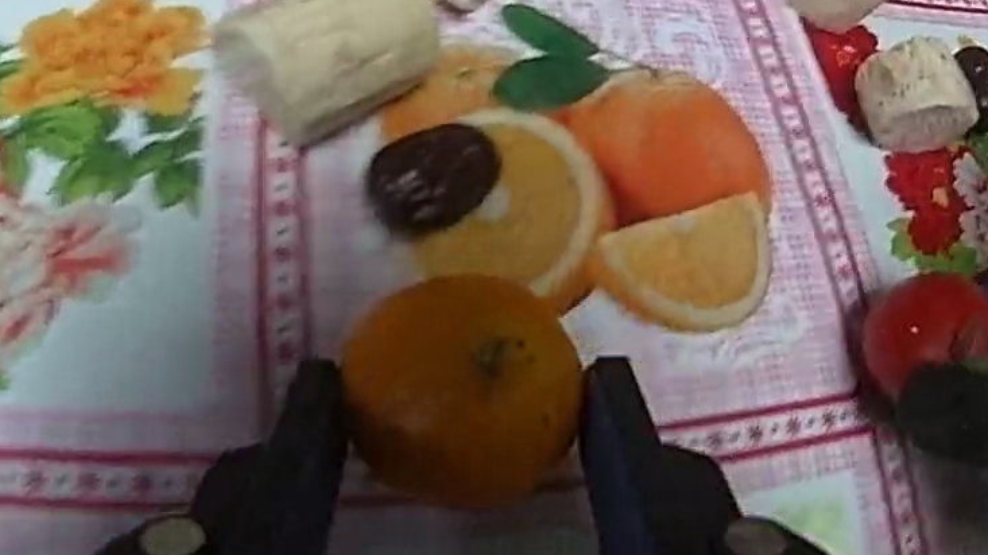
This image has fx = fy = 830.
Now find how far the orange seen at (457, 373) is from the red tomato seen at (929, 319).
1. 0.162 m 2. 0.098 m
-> 2.
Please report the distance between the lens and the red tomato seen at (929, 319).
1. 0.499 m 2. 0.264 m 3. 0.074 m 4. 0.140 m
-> 4.
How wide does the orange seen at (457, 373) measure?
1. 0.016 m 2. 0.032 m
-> 2.
